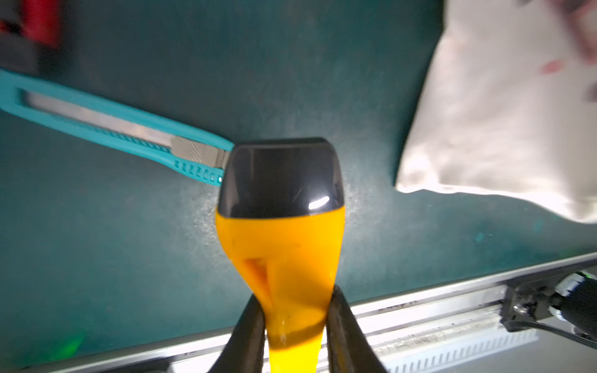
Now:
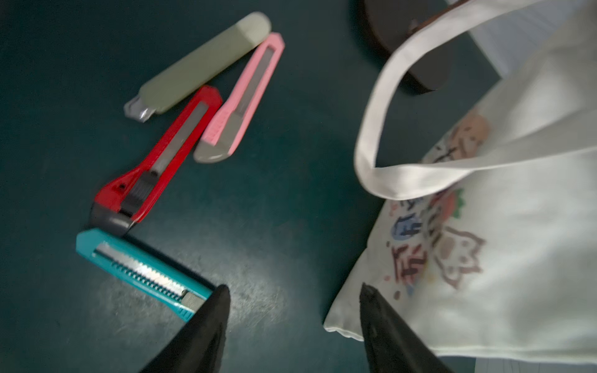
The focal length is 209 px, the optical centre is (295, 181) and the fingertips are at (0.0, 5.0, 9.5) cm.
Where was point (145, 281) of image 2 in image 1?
[110, 133]
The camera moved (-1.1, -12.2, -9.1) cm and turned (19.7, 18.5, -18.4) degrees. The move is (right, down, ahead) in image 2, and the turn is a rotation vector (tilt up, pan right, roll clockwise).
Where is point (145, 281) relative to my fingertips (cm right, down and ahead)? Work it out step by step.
Same point in image 1: (110, 133)
Lens distortion: small
Corrected for the turn = (110, 133) rotated by (-19.7, -18.5, 18.4) degrees = (-9, 113)
Parallax in y = 113 - 281 = -168 px
Pixels from centre = 113 - 181 = -68 px
Depth = (focal length · move down - pixels from centre · move ahead) / parallax = (209 · (-12.2) - (-68) · (-9.1)) / (-168) = (-2549.8 - 618.8) / (-168) = -3168.6 / (-168) = 18.9 cm
Right of the camera ≈ -13.6 cm
Down from the camera ≈ 8.5 cm
From the fingertips = (right, down, depth) - fingertips = (-13.6, 8.5, 18.9) - (0.0, 5.0, 9.5) = (-13.6, 3.5, 9.4) cm
Between the fingers? no
